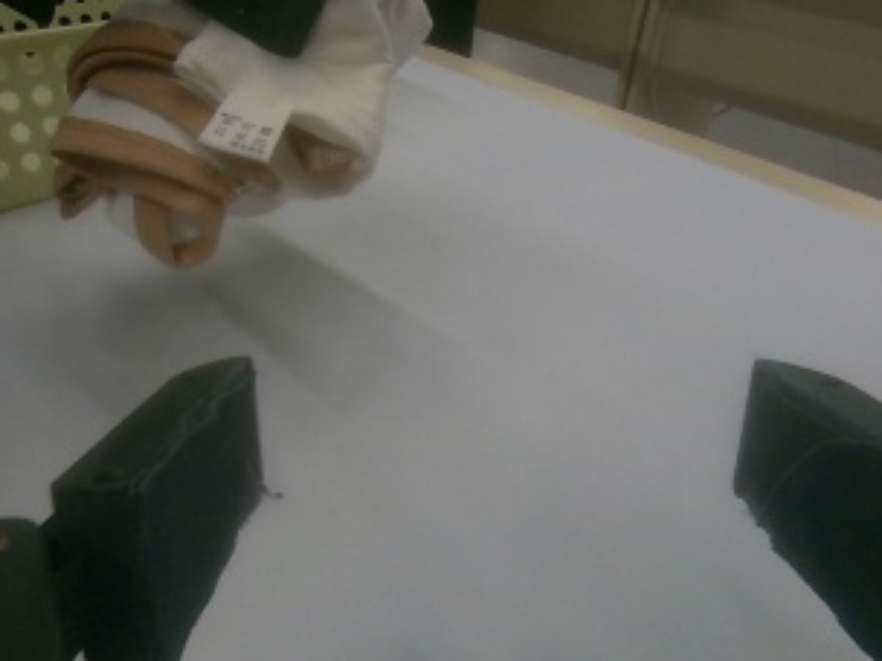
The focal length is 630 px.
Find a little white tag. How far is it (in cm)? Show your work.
Position in the image: (248, 126)
Edge pixels: (217, 114), (280, 136)
Apparent size = sqrt((280 - 217)^2 + (136 - 114)^2) = 67 px
Real size: about 1.8 cm
Distance = focal length * real size / apparent size = 630 * 1.8 / 67 = 16.9 cm
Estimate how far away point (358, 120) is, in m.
0.183
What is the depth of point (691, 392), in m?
0.244
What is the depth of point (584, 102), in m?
0.568
